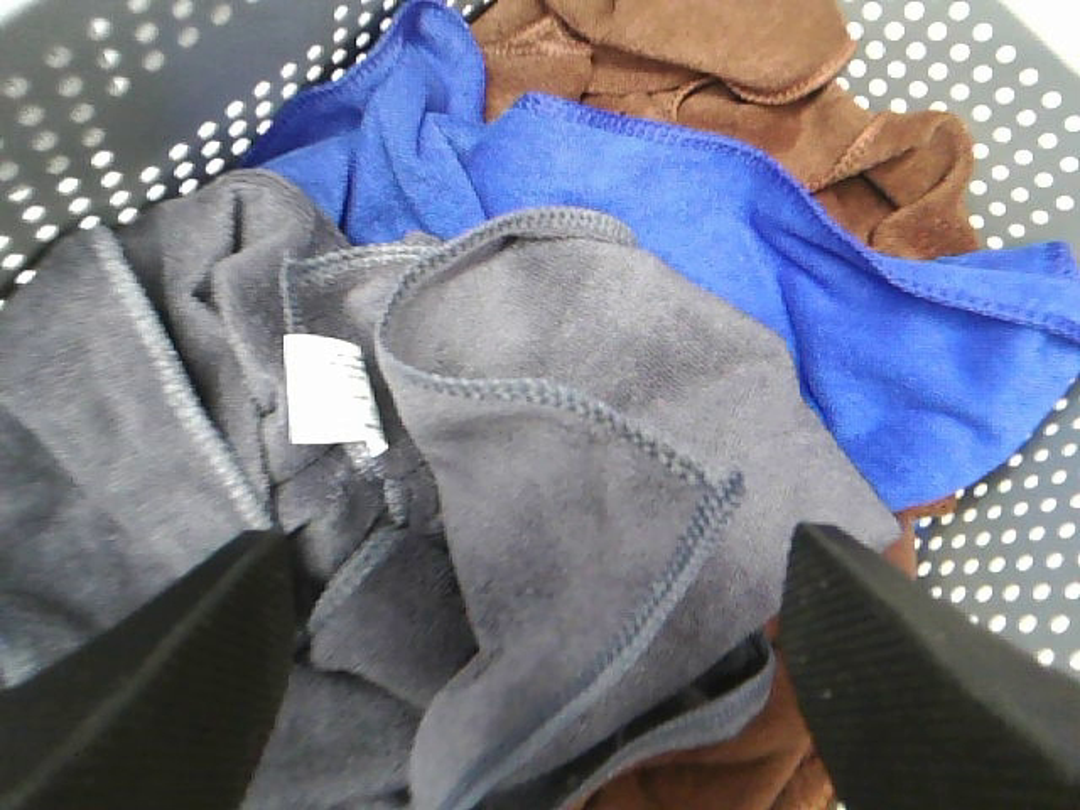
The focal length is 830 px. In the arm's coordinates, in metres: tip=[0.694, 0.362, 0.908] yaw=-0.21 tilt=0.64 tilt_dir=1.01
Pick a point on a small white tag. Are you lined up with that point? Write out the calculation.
Small white tag: pixel (328, 387)
Spot straight below the gripper: (432, 576)
Gap right in the image ≈ -0.030 m
Gap up in the image ≈ 0.044 m
Image right, in the arm's axes = (cos(yaw), sin(yaw)) = (cos(-0.21), sin(-0.21)) = (0.978, -0.208)
Image up, in the arm's axes = (-sin(yaw), cos(yaw)) = (0.208, 0.978)
Move = gap right × image right + gap up × image up = -0.030 × (0.978, -0.208) + 0.044 × (0.208, 0.978) = (-0.020, 0.049) m
Goal = tip + move = (0.694, 0.362) + (-0.020, 0.049) = (0.674, 0.411) m
Length of the move = √((-0.020)² + 0.049²) = 0.053 m
Lined up (within 0.02 m)? 0.053 ≥ 0.02, so no
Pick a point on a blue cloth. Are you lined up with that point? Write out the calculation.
Blue cloth: pixel (935, 361)
Spot straight below the gripper: (432, 576)
Gap right in the image ≈ 0.160 m
Gap up in the image ≈ 0.069 m
Image right, in the arm's axes = (cos(yaw), sin(yaw)) = (cos(-0.21), sin(-0.21)) = (0.978, -0.208)
Image up, in the arm's axes = (-sin(yaw), cos(yaw)) = (0.208, 0.978)
Move = gap right × image right + gap up × image up = 0.160 × (0.978, -0.208) + 0.069 × (0.208, 0.978) = (0.171, 0.034) m
Goal = tip + move = (0.694, 0.362) + (0.171, 0.034) = (0.865, 0.396) m
Length of the move = √(0.171² + 0.034²) = 0.174 m
Lined up (within 0.02 m)? 0.174 ≥ 0.02, so no
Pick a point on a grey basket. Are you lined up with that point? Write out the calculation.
Grey basket: pixel (132, 100)
Spot straight below the gripper: (432, 576)
Gap right in the image ≈ -0.078 m
Gap up in the image ≈ 0.108 m
Image right, in the arm's axes = (cos(yaw), sin(yaw)) = (cos(-0.21), sin(-0.21)) = (0.978, -0.208)
Image up, in the arm's axes = (-sin(yaw), cos(yaw)) = (0.208, 0.978)
Move = gap right × image right + gap up × image up = -0.078 × (0.978, -0.208) + 0.108 × (0.208, 0.978) = (-0.054, 0.122) m
Goal = tip + move = (0.694, 0.362) + (-0.054, 0.122) = (0.640, 0.484) m
Length of the move = √((-0.054)² + 0.122²) = 0.133 m
Lined up (within 0.02 m)? 0.133 ≥ 0.02, so no
